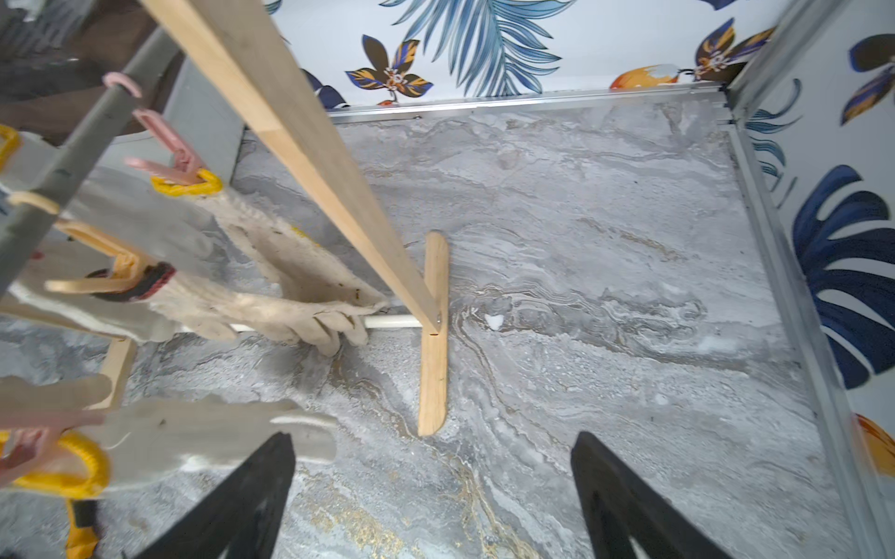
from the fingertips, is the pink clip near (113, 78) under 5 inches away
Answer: Nope
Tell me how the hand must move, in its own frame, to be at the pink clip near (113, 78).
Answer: 6.3 inches left, 3.9 inches up, 4.5 inches forward
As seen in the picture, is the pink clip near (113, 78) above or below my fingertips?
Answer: Above
